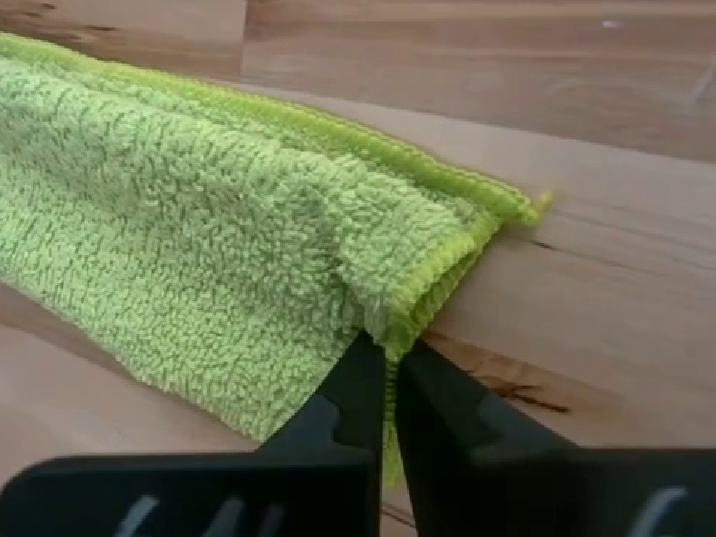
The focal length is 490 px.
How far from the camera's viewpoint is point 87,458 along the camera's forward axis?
0.116ft

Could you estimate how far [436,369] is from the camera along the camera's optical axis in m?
0.08

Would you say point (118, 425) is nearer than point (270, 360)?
No

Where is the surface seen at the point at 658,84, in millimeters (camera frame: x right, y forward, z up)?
(47, 77, 29)

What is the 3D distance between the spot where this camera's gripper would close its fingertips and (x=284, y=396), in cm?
2.8

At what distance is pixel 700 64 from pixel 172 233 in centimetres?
10.9

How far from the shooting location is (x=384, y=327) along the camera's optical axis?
9.7 cm

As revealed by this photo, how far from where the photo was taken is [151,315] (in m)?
0.13

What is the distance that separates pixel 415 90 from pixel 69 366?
130 mm

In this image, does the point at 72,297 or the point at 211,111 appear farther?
the point at 72,297

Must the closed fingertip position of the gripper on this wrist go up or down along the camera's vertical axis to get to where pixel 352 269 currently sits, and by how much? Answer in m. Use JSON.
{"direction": "up", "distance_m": 0.019}

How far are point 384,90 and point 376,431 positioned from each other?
0.06 m

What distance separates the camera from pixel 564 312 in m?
0.09

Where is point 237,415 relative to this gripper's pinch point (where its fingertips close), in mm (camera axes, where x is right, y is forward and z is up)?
(-38, 11, -18)

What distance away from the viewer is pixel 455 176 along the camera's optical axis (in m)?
0.09

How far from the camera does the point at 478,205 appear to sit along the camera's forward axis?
0.297ft

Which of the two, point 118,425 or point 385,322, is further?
point 118,425

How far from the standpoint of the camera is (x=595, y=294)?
0.285 ft

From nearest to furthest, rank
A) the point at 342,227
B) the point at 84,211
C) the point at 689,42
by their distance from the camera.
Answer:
the point at 689,42, the point at 342,227, the point at 84,211

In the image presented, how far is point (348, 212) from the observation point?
9.6 cm

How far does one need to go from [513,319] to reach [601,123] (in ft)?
0.12

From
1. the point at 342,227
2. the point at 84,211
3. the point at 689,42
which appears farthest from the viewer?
the point at 84,211

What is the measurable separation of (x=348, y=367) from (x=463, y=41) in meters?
0.06

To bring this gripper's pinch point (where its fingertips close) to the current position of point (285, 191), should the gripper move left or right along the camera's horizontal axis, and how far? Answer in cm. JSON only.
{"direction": "left", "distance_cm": 2.3}

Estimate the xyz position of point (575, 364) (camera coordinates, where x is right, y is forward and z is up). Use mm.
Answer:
(40, 91, -18)

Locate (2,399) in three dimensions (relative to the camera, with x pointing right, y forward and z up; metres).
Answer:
(-0.124, 0.164, -0.046)

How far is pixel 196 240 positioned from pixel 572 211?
0.08m
